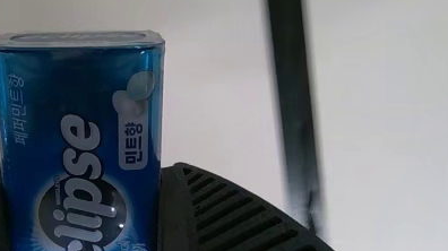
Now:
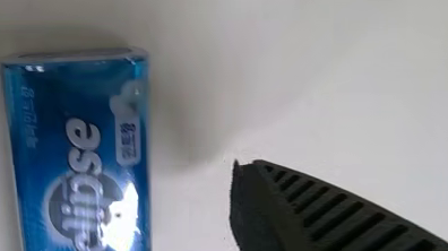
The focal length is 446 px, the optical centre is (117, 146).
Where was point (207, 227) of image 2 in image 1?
out of view
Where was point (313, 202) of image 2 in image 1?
on the gripper
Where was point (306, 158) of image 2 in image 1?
out of view
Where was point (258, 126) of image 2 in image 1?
out of view
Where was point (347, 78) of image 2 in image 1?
out of view
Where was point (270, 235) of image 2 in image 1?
on the gripper
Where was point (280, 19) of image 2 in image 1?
out of view
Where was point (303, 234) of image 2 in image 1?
on the gripper
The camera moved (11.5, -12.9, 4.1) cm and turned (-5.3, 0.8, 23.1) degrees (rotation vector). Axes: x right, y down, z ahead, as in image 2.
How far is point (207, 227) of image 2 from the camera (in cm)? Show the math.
Match in image 1: out of view, so can't triangulate
Depth by eye ≈ 15.9 cm
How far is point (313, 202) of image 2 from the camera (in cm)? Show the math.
Match in image 1: it moves with the camera, so can't triangulate
Depth by eye ≈ 9.4 cm
